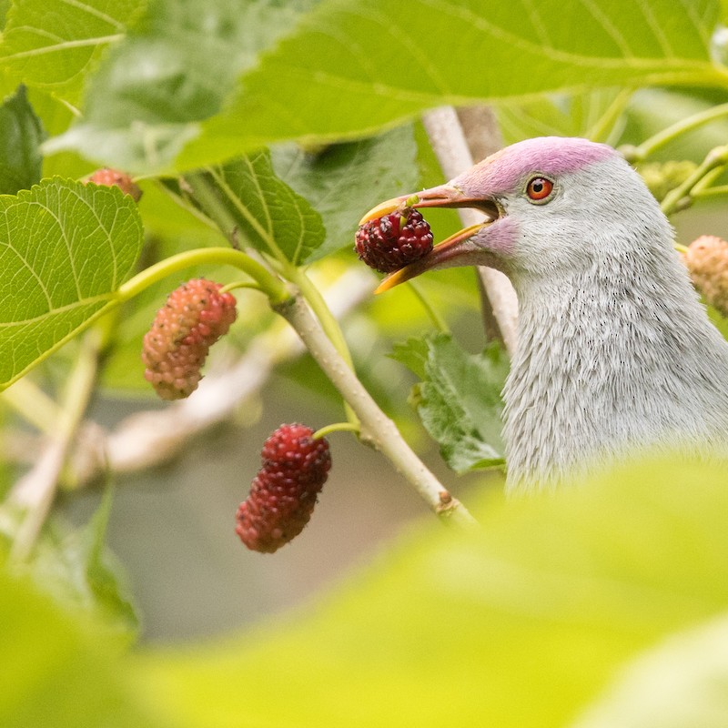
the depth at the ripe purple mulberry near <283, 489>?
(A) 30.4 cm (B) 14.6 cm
A
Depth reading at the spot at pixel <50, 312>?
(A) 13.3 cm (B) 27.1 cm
B
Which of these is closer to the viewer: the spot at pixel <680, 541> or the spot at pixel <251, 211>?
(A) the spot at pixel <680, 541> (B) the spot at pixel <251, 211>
A
